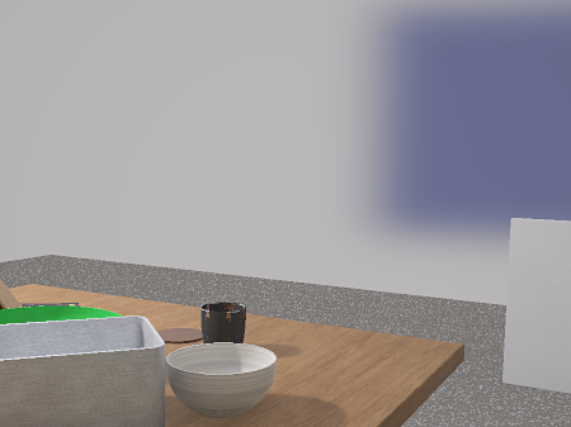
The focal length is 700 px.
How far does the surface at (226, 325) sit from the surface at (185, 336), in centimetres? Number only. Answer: 12.9
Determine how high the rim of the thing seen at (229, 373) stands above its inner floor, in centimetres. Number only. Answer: 5.9
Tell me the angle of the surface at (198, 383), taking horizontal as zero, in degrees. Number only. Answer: 85
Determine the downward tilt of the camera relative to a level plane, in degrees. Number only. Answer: 5
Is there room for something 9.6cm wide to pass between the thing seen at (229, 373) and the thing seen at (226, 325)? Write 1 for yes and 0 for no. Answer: 1
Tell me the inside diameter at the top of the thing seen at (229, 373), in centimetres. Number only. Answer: 12.5
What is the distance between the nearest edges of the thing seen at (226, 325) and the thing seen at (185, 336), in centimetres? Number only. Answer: 3.6
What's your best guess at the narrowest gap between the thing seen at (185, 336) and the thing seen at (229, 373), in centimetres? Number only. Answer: 23.7
